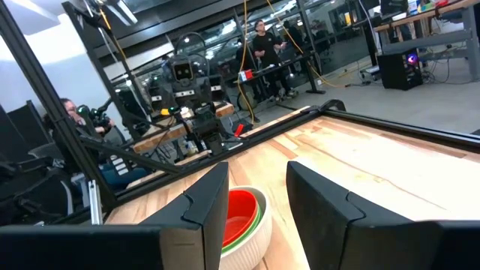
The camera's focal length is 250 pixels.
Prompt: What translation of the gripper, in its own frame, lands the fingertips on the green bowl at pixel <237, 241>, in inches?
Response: 0.5 inches to the left, 6.7 inches down, 5.3 inches forward

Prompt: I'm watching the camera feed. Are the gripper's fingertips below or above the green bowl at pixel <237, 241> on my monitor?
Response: Above

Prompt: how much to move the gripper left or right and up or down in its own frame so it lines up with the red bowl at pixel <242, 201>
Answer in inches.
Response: 0.2 inches to the left, 6.6 inches down

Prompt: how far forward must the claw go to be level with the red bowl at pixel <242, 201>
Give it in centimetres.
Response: About 21.4 centimetres

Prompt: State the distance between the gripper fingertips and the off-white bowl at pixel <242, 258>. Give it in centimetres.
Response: About 22.4 centimetres

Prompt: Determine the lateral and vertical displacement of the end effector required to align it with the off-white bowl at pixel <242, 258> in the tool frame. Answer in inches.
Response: 0.3 inches to the left, 7.3 inches down

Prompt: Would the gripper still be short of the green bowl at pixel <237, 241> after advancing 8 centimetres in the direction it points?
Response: Yep

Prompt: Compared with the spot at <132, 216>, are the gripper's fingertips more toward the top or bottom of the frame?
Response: Top

